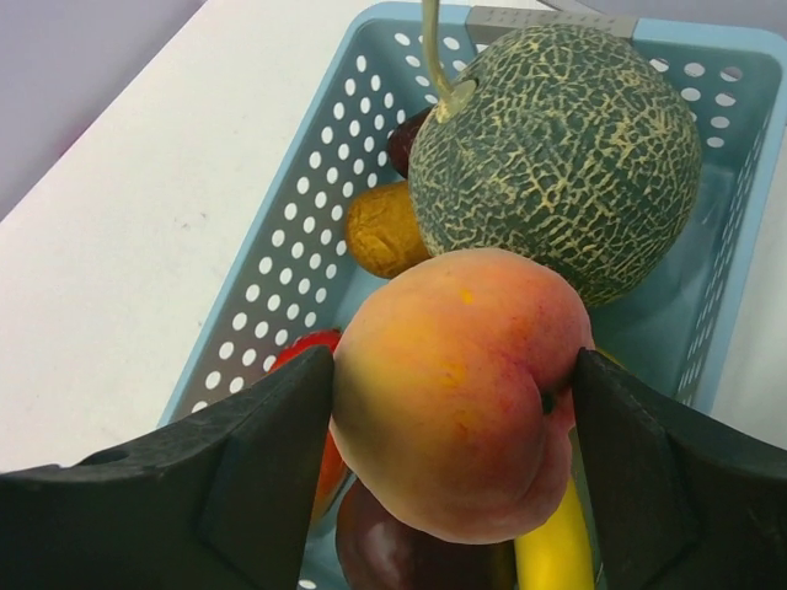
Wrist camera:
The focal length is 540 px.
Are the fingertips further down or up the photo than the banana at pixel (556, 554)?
The fingertips are further up in the photo.
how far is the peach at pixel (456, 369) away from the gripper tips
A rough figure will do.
Around 3 centimeters to the peach at pixel (456, 369).
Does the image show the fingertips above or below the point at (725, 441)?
The fingertips appear above the point at (725, 441) in the image.
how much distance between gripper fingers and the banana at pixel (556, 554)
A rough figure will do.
About 10 centimeters from the banana at pixel (556, 554).
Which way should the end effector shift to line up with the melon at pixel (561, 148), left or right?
Pretty sure it's right.
